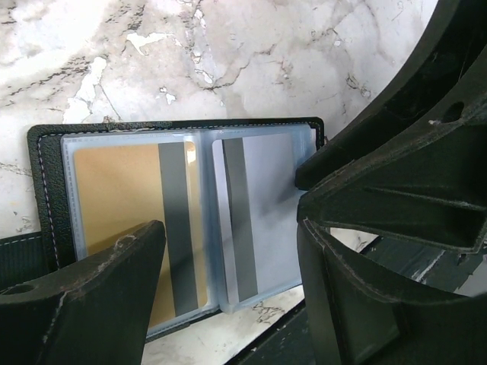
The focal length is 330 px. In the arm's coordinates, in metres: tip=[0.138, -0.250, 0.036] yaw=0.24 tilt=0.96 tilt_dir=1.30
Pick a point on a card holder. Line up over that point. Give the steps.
Card holder: pixel (200, 178)
Going straight down, the gripper lands at: (209, 221)
Gap right in the picture ≈ -0.004 m
Gap up in the picture ≈ 0.023 m
Picture right, in the arm's axes = (cos(yaw), sin(yaw)) = (cos(0.24), sin(0.24)) = (0.971, 0.238)
Picture up, in the arm's axes = (-sin(yaw), cos(yaw)) = (-0.238, 0.971)
Move = gap right × picture right + gap up × picture up = -0.004 × (0.971, 0.238) + 0.023 × (-0.238, 0.971) = (-0.009, 0.021) m
New position = tip + move = (0.138, -0.250) + (-0.009, 0.021) = (0.129, -0.229) m
Distance to move = √((-0.009)² + 0.021²) = 0.023 m
Lined up already (within 0.02 m)? 0.023 ≥ 0.02, so no
